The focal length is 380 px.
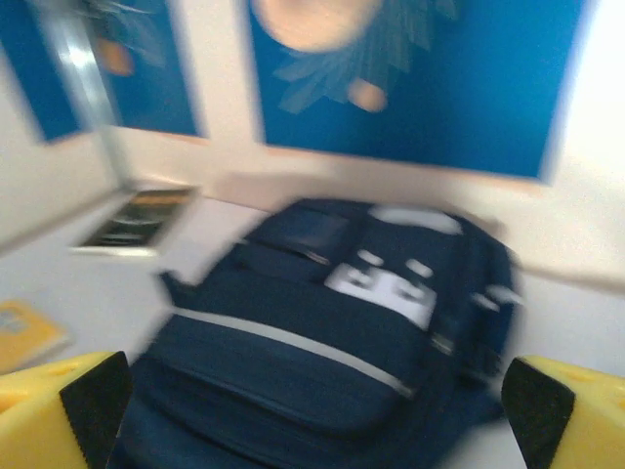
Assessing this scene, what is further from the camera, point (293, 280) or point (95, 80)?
point (95, 80)

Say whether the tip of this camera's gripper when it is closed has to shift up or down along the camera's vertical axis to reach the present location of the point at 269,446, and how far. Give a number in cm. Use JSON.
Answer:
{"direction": "down", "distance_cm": 11.6}

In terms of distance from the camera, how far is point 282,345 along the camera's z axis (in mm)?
328

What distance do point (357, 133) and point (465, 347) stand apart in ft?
1.049

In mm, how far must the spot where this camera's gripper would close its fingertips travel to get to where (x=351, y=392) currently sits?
223

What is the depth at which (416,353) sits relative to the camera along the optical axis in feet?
1.126

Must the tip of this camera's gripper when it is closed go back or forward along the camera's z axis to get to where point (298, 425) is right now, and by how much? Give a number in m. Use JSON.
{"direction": "forward", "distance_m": 0.181}

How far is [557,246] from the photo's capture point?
0.483 meters

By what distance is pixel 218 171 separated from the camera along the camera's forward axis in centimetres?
72.1

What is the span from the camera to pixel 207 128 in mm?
679

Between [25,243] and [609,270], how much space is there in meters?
0.893

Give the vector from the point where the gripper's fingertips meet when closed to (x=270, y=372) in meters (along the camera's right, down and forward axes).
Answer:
(-0.033, 0.078, 0.213)

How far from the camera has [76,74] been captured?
73.2cm

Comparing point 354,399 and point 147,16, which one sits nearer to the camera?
point 354,399

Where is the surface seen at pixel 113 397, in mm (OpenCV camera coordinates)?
(-46, 38, 89)

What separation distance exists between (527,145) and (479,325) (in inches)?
8.82

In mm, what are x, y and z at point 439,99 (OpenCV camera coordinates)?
(160, -164, 465)

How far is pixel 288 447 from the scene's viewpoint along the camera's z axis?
10.48 inches

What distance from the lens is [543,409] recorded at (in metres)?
0.080

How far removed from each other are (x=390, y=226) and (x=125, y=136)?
61.5 centimetres

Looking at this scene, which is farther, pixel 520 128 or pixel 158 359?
pixel 520 128

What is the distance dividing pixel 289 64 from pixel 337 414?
0.456 meters

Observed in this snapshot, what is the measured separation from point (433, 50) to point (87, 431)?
19.01 inches

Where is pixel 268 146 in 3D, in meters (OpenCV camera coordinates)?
(-0.068, -0.143, 0.632)

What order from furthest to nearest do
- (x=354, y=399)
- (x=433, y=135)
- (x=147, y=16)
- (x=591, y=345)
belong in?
1. (x=147, y=16)
2. (x=433, y=135)
3. (x=591, y=345)
4. (x=354, y=399)

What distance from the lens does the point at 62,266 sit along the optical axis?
599 millimetres

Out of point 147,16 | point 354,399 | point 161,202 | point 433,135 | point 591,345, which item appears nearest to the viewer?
point 354,399
